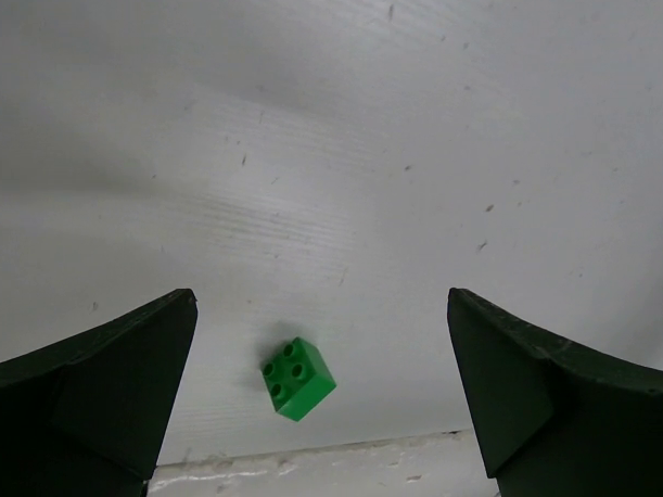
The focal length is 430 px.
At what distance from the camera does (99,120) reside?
15.5 cm

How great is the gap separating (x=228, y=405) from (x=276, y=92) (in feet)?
0.60

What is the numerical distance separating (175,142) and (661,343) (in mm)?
555

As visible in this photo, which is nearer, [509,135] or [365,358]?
[509,135]

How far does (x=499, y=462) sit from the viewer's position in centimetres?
10.4

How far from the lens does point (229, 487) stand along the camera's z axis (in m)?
0.29

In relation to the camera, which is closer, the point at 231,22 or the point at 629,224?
the point at 231,22

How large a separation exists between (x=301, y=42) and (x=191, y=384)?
0.599ft

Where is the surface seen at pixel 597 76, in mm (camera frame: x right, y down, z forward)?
(151, -97, 238)

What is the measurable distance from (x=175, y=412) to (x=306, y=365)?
82mm

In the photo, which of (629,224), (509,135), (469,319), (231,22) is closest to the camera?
(469,319)

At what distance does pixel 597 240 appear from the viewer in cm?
32.0

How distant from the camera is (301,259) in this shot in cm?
22.1

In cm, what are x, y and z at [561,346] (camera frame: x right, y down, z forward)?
(4.9, 2.1, 9.0)

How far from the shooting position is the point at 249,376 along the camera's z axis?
0.25 m

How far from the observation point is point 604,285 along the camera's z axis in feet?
1.18

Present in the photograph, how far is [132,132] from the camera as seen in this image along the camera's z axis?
0.529ft

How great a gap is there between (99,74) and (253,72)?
5.5 cm

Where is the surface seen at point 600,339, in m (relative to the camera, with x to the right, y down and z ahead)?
(0.263, 0.088, 0.408)

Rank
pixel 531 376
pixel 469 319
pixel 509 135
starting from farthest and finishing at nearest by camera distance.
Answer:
pixel 509 135, pixel 469 319, pixel 531 376

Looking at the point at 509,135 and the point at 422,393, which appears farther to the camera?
the point at 422,393

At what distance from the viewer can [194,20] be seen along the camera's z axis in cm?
15.1
